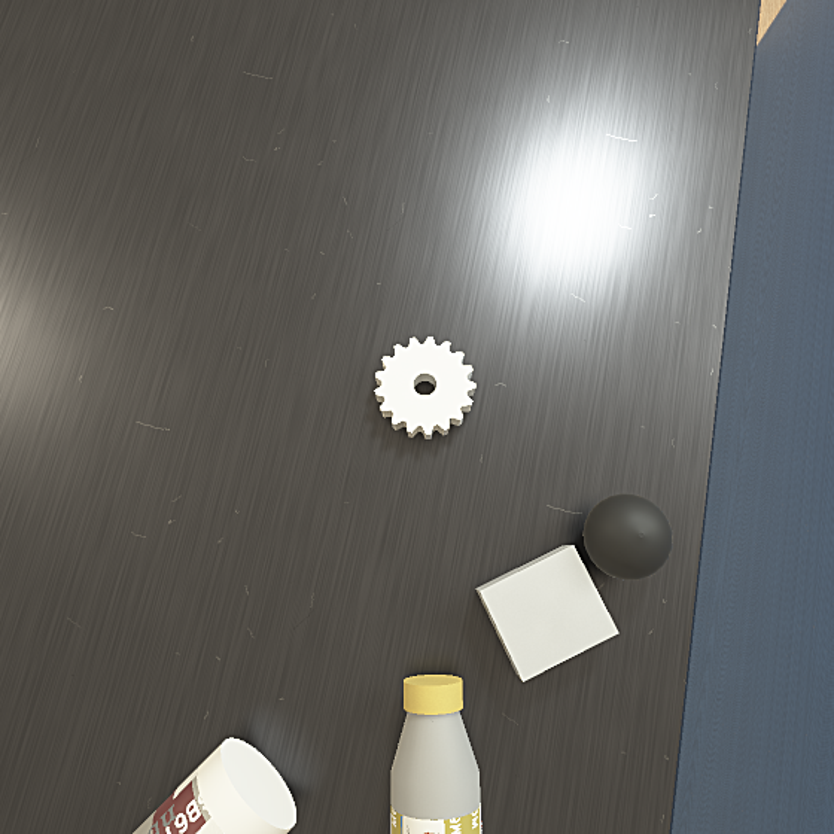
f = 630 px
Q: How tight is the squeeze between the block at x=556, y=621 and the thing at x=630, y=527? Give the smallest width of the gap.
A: ~0.2 inches
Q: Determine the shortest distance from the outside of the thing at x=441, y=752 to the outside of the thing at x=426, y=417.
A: ~5.1 inches
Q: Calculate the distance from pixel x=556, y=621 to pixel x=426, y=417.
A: ~5.0 inches
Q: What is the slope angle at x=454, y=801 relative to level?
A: ~24 degrees
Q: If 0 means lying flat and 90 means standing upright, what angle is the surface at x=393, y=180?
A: ~0 degrees
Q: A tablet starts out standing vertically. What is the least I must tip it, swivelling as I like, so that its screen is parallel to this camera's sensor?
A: ~78 degrees
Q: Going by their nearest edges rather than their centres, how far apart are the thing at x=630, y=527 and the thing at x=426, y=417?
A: ~3.4 inches
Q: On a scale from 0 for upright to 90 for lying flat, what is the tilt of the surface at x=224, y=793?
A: ~69 degrees
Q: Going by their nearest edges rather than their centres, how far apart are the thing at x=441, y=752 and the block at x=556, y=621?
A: ~1.1 inches
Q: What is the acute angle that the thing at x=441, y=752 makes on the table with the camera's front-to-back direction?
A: ~1 degree
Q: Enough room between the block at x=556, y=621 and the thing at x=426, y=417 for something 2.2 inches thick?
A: yes
